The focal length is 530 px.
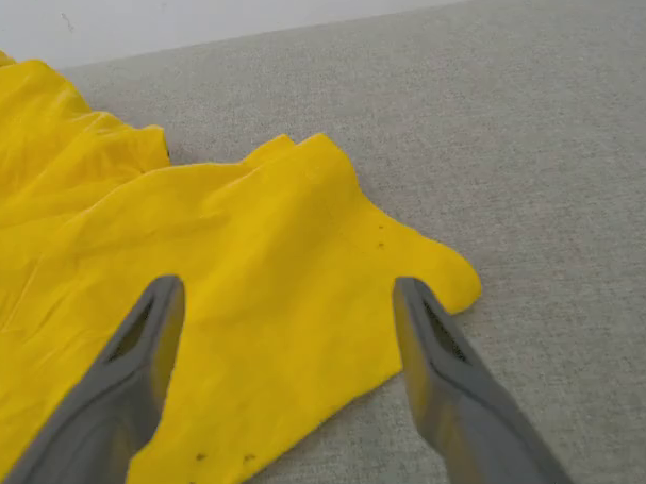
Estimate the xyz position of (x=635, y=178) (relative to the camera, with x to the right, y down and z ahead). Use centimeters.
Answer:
(12.4, -2.5, 21.3)

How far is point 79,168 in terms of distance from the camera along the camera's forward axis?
221 mm

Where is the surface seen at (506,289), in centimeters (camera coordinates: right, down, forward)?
(6.1, 1.6, 18.0)

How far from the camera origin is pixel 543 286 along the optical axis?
17.9 cm

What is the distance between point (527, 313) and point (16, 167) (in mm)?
220

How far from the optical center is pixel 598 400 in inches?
6.03

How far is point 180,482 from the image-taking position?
0.142m

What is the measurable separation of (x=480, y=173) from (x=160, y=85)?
0.217m

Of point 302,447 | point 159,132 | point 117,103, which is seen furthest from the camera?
point 117,103

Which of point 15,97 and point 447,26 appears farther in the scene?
point 447,26

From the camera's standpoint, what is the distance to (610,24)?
32.9 cm

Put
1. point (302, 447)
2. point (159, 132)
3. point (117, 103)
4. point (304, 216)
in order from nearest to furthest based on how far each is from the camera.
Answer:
point (302, 447) < point (304, 216) < point (159, 132) < point (117, 103)

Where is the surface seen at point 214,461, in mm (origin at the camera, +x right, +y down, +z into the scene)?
(-30, 61, 145)

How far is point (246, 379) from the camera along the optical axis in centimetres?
15.9

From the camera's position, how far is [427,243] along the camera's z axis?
0.188 metres

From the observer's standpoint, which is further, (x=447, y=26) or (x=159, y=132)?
(x=447, y=26)

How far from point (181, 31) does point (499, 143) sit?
421mm

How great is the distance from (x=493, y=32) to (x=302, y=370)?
0.890 feet

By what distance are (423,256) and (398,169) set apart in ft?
0.189

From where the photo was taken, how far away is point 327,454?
15.1 centimetres

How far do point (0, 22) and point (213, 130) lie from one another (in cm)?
41.4

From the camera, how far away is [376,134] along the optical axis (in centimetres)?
25.2

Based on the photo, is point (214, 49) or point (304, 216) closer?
point (304, 216)
